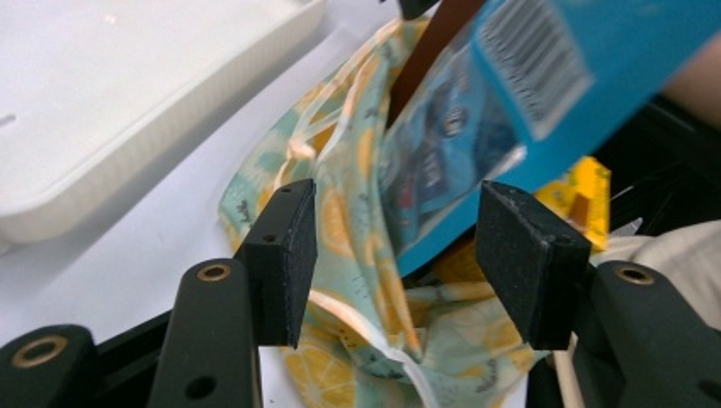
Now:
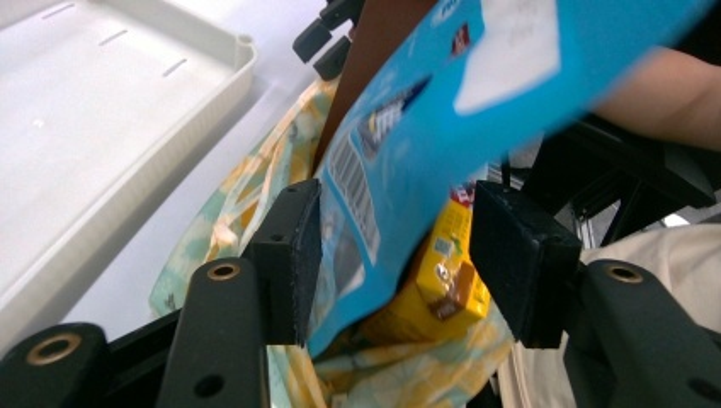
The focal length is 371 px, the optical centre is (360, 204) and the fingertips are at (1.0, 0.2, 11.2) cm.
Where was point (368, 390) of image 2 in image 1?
[450, 324]
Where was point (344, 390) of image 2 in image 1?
[422, 324]
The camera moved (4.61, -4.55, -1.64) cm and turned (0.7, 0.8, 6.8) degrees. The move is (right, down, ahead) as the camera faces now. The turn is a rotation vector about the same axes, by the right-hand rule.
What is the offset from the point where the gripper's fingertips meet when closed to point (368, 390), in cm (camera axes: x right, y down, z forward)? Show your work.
Same point in image 1: (450, 324)
Lens distortion: small
With the camera's turn undone = (450, 324) rotated by (-0.7, -0.8, -6.8) degrees = (459, 317)
Parallax in x = 459 − 368 = 91 px
Pixels from centre = 459 − 360 = 99 px
Depth = (focal length × move right − pixels from centre × move ahead) / parallax = (371 × 4.61 − 99 × (-1.64)) / 91 = (1710.31 − (-162.36)) / 91 = 1872.67 / 91 = 20.6 cm
Right of the camera = (x − centre x) × depth / focal length = (368 − 360) × 20.6 / 371 = 0.4 cm
Down from the camera = (y − centre y) × depth / focal length = (390 − 204) × 20.6 / 371 = 10.3 cm
From the fingertips = (right, down, depth) − fingertips = (0.4, 10.3, 20.6) − (1.0, 0.2, 11.2) = (-0.6, 10.1, 9.4) cm
Is that point where the fingertips would close? no
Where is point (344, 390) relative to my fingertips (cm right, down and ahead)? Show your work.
Same point in image 1: (422, 324)
Lens distortion: small
With the camera's turn undone = (422, 324) rotated by (-0.7, -0.8, -6.8) degrees = (431, 321)
Parallax in x = 431 − 344 = 87 px
Pixels from centre = 431 − 360 = 71 px
Depth = (focal length × move right − pixels from centre × move ahead) / parallax = (371 × 4.61 − 71 × (-1.64)) / 87 = (1710.31 − (-116.44)) / 87 = 1826.75 / 87 = 21.0 cm
Right of the camera = (x − centre x) × depth / focal length = (344 − 360) × 21.0 / 371 = -0.9 cm
Down from the camera = (y − centre y) × depth / focal length = (390 − 204) × 21.0 / 371 = 10.5 cm
From the fingertips = (right, down, depth) − fingertips = (-0.9, 10.5, 21.0) − (1.0, 0.2, 11.2) = (-1.9, 10.3, 9.8) cm
Is that point where the fingertips would close? no
